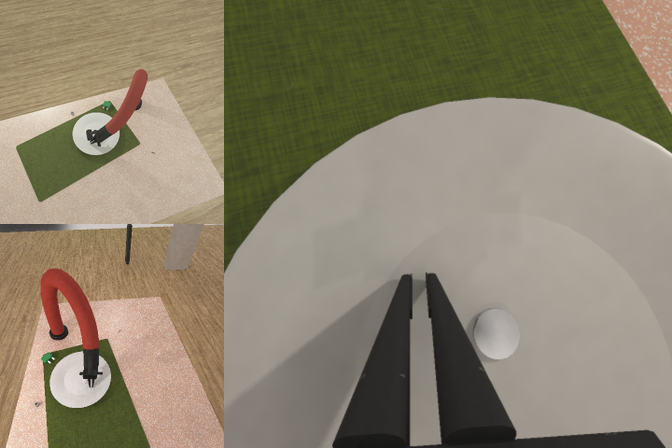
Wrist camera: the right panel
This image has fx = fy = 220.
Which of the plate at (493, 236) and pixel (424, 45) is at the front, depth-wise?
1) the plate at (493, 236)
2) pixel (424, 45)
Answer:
1
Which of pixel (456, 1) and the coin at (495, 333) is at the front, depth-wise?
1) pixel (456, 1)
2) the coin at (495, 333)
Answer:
2
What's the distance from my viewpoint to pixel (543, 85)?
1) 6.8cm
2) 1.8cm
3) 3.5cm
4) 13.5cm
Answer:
4
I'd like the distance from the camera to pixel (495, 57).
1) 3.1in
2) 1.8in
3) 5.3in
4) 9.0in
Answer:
3
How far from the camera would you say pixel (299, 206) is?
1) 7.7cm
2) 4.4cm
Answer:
1
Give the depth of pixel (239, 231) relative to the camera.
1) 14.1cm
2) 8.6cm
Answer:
2
